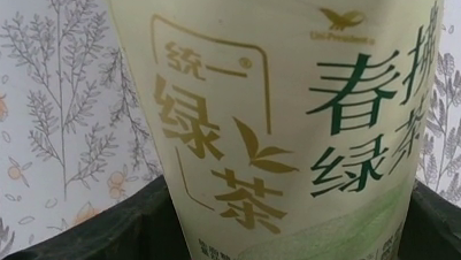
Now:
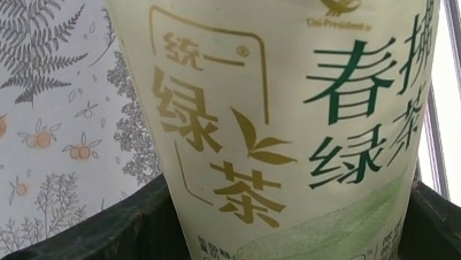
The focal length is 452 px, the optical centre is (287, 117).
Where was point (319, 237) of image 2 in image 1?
moved
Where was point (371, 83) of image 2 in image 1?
moved
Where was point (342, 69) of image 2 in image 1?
moved
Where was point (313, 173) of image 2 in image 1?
moved
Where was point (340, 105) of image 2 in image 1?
moved
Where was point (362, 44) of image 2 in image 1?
moved
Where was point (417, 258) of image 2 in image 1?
on the gripper
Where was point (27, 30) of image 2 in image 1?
out of view
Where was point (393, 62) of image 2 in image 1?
moved
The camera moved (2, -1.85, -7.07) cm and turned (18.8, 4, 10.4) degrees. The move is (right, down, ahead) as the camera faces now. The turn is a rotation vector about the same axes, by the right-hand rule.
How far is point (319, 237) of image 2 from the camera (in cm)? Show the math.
Match in image 1: it moved, so can't triangulate
Depth ≈ 9.1 cm
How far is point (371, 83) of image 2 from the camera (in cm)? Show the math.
Match in image 1: it moved, so can't triangulate
Depth ≈ 6.9 cm
